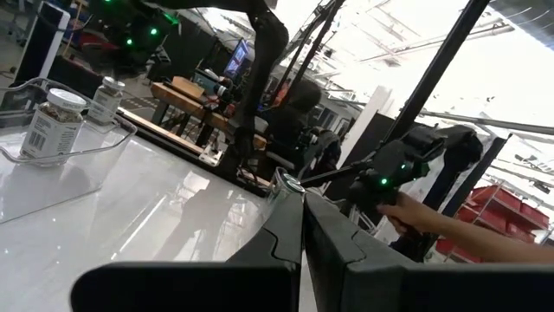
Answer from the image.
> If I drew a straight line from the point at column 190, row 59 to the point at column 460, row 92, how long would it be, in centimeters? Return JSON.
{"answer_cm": 361.3}
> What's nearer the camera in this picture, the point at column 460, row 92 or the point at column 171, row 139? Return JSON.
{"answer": "point at column 171, row 139"}
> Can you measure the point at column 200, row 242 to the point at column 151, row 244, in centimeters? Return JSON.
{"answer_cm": 8.2}
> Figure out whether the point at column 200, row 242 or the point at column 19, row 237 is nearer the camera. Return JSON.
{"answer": "point at column 19, row 237"}
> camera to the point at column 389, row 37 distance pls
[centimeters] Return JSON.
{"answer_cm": 412.9}
